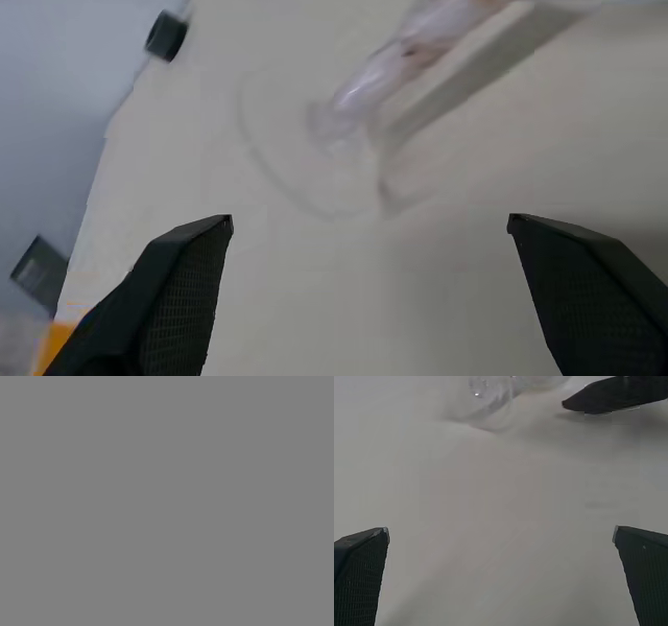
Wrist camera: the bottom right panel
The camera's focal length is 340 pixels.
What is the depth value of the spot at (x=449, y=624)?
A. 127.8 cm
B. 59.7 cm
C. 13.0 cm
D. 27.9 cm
C
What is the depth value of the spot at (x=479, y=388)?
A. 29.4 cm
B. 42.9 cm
A
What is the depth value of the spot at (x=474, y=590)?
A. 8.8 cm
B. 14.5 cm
B
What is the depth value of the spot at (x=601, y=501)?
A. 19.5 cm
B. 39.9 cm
A
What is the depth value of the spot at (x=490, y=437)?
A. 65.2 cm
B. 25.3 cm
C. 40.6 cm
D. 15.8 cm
B
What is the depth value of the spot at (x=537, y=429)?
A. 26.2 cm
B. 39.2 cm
A
